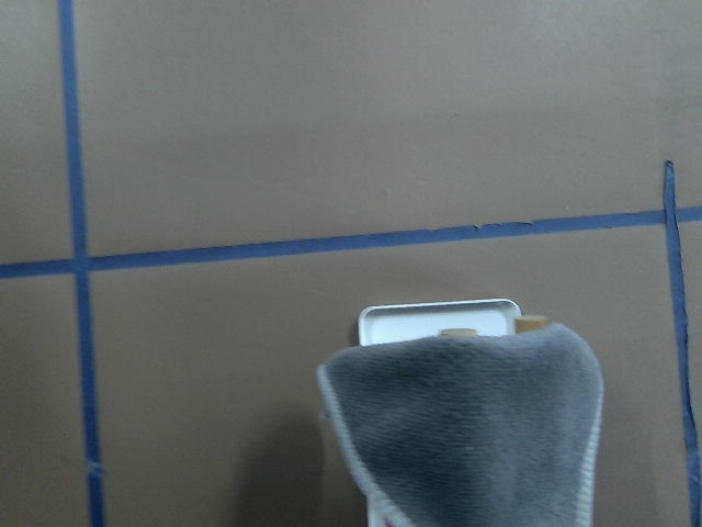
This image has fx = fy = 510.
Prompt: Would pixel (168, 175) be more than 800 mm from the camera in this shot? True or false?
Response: false

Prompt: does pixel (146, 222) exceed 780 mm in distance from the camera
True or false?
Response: false

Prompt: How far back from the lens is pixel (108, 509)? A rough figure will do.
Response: 333 mm

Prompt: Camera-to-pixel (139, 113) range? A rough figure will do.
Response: 342 mm

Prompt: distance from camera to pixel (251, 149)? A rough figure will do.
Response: 344 mm

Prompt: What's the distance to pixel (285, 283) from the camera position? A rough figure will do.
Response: 341 mm

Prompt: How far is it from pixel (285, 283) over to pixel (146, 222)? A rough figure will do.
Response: 101 mm

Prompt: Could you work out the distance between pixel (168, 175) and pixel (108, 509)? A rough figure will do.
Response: 224 mm

